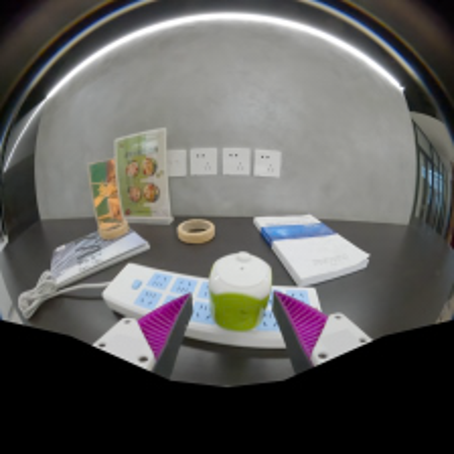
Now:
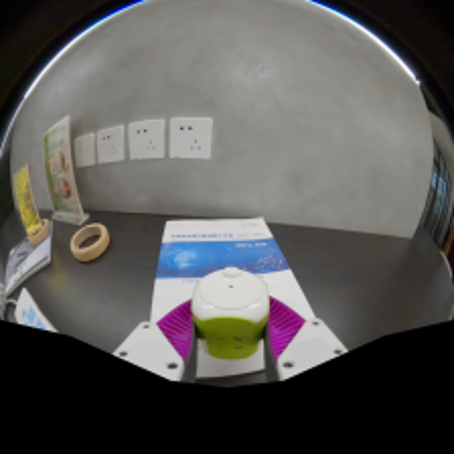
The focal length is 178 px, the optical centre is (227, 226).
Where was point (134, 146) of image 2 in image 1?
[227, 165]
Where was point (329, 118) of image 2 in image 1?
[341, 149]
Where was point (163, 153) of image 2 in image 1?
[248, 171]
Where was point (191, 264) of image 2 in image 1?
[287, 234]
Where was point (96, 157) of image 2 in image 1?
[188, 169]
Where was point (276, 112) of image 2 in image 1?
[314, 148]
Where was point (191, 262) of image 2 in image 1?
[287, 233]
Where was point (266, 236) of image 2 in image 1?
[317, 222]
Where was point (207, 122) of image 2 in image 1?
[277, 154]
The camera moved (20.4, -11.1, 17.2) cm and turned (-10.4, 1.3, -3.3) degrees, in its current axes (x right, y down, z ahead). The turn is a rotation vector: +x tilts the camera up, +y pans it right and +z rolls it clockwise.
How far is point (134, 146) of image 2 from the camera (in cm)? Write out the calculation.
Same point in image 1: (227, 165)
Lens distortion: too large to triangulate
Depth by eye ≈ 32.3 cm
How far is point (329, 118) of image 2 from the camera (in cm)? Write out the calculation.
Same point in image 1: (341, 149)
Lens distortion: too large to triangulate
Depth by eye ≈ 27.9 cm
